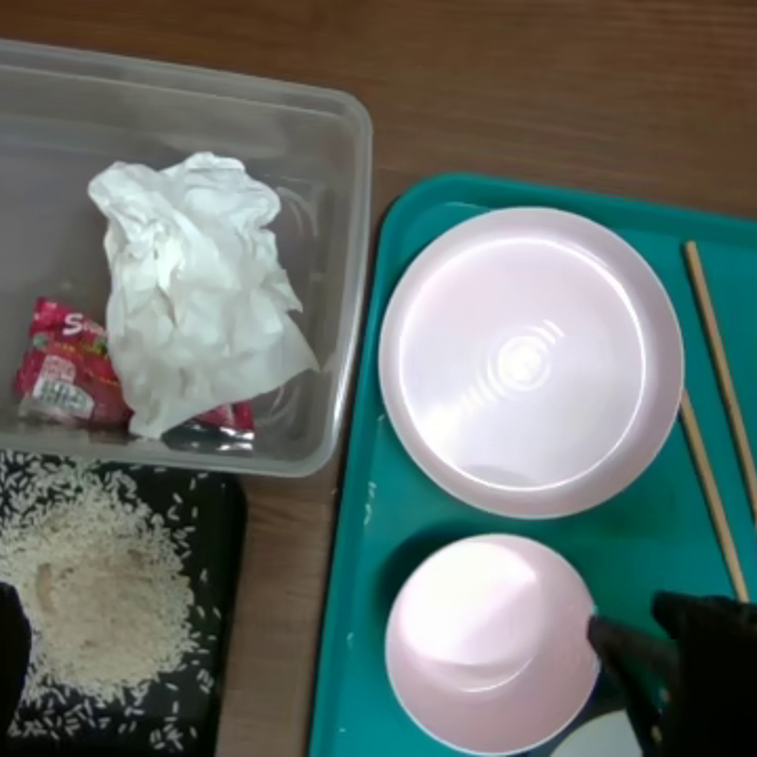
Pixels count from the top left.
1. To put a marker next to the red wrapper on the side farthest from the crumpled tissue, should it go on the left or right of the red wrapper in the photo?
Left
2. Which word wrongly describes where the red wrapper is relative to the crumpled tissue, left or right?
Right
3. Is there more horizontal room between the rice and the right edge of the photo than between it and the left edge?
Yes
